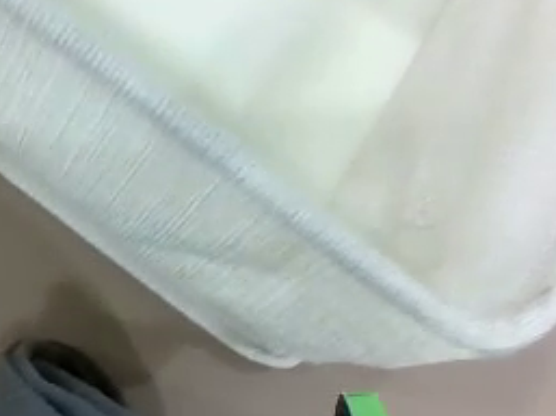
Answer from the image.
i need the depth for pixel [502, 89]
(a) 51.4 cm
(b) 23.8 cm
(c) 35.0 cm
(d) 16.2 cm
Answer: b
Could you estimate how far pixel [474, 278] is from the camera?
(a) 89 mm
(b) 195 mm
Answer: b
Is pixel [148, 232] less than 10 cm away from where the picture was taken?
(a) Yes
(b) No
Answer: b
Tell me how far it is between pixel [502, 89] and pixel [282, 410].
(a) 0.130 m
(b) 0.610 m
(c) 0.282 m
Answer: a
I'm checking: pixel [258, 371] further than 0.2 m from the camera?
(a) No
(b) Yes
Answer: b
